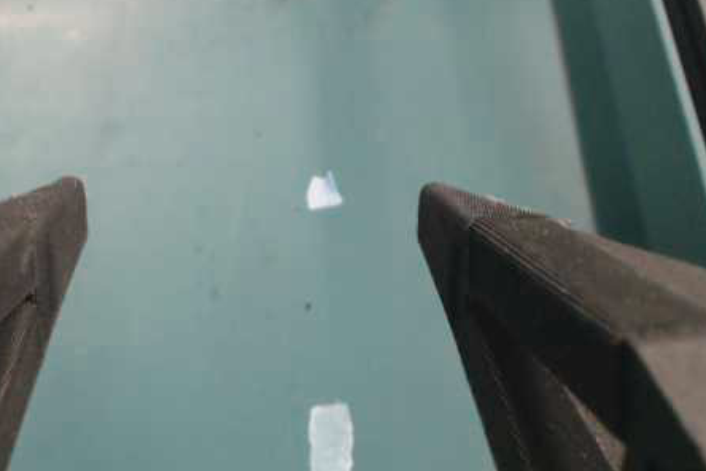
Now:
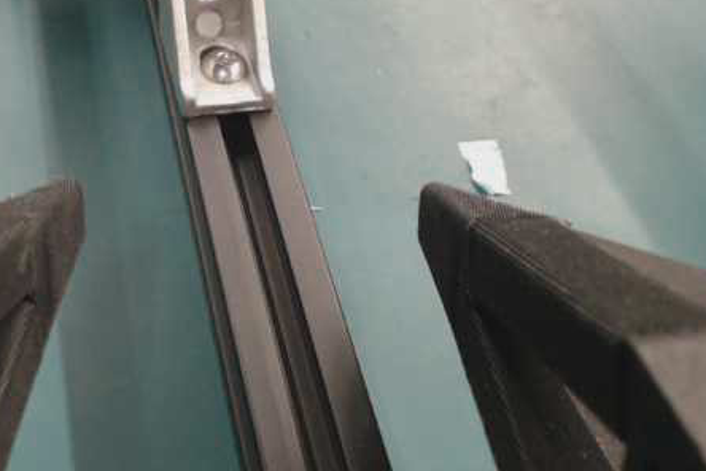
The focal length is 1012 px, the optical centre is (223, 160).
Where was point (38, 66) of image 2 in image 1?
[560, 84]
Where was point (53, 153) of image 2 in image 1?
[580, 164]
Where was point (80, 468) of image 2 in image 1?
hidden
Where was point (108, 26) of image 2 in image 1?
[618, 53]
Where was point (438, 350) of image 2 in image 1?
out of view
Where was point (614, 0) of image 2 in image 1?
out of view
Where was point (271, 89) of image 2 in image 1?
out of view
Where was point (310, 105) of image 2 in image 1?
out of view
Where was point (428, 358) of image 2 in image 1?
out of view
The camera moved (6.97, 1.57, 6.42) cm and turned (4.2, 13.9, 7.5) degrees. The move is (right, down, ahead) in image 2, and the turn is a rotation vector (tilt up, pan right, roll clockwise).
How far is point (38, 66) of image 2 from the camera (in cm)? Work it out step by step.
Same point in image 1: (560, 84)
Lens distortion: small
Without the rotation = (560, 84) rotated by (-4.2, -13.9, -7.5) degrees = (296, 135)
Parallax in x = 296 - 38 = 258 px
Pixels from centre = 296 - 223 = 73 px
Depth = (focal length · move right - pixels from centre · move ahead) / parallax = (1012 · 6.97 - 73 · 6.42) / 258 = (7053.64 - 468.66) / 258 = 6584.98 / 258 = 25.5 cm
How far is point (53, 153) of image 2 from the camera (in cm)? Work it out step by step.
Same point in image 1: (580, 164)
Lens distortion: small
Without the rotation = (580, 164) rotated by (-4.2, -13.9, -7.5) degrees = (324, 208)
Parallax in x = 324 - 53 = 271 px
Pixels from centre = 324 - 223 = 101 px
Depth = (focal length · move right - pixels from centre · move ahead) / parallax = (1012 · 6.97 - 101 · 6.42) / 271 = (7053.64 - 648.42) / 271 = 6405.22 / 271 = 23.6 cm
